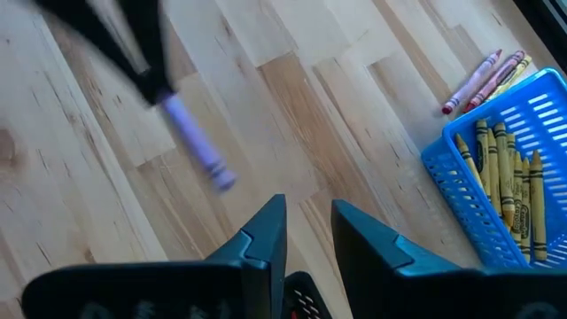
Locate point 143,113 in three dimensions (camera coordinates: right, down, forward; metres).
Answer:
(-0.117, -0.037, 0.229)

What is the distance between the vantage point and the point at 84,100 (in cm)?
22.4

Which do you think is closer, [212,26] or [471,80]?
[212,26]

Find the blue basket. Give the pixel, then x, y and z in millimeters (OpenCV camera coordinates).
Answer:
[508,177], at (189, 15, 244)

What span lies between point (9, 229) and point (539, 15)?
497 millimetres

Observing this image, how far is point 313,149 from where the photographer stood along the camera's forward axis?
0.794 feet

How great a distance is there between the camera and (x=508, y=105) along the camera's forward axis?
9.78 inches

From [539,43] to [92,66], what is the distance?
1.387 feet

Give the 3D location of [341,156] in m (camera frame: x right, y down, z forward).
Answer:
(0.045, -0.003, 0.244)

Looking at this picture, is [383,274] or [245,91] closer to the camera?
[383,274]

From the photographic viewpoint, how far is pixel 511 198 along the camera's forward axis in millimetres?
238

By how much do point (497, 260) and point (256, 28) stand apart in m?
0.273

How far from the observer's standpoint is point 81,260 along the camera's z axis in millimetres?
205

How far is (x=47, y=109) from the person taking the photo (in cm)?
21.9

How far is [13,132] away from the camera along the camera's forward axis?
0.214 meters

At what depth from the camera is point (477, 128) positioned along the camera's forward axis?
259mm

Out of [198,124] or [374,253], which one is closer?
[374,253]

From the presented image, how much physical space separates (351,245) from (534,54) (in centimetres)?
33.6
